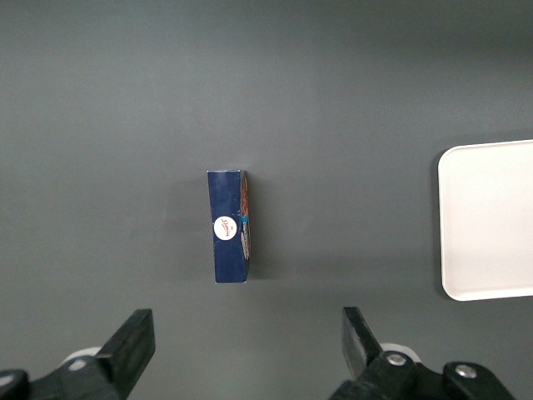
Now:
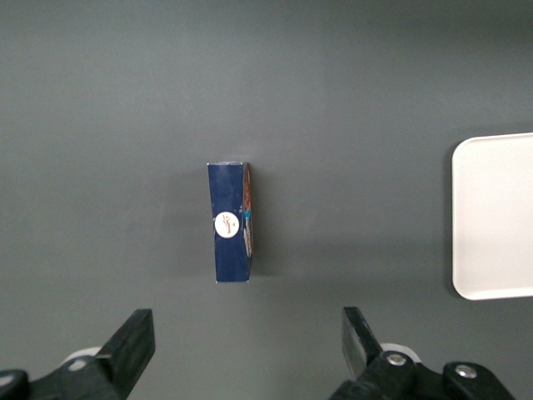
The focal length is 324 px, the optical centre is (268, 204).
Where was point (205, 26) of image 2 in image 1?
[206, 42]
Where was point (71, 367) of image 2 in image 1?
on the gripper
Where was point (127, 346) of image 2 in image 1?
on the gripper
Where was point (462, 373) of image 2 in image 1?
on the gripper
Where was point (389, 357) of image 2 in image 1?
on the gripper
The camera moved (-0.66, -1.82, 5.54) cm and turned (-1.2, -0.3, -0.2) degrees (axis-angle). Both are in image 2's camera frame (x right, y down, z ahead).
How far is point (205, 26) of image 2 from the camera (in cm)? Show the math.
Same point in image 1: (206, 42)
Lens distortion: small
Corrected for the turn = (206, 42) rotated by (1.2, 0.3, 0.2) degrees = (208, 33)
Parallax in y = 33 - 26 = 7 px, too small to triangulate
Depth ≈ 46.0 cm
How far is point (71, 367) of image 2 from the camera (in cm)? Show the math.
Same point in image 1: it moves with the camera, so can't triangulate
Depth ≈ 10.2 cm
